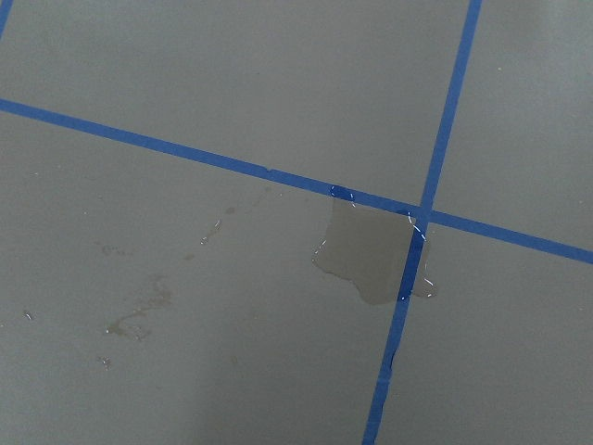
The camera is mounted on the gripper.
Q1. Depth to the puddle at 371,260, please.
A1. ~34.9 cm.

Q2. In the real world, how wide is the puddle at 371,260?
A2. ~6.8 cm.

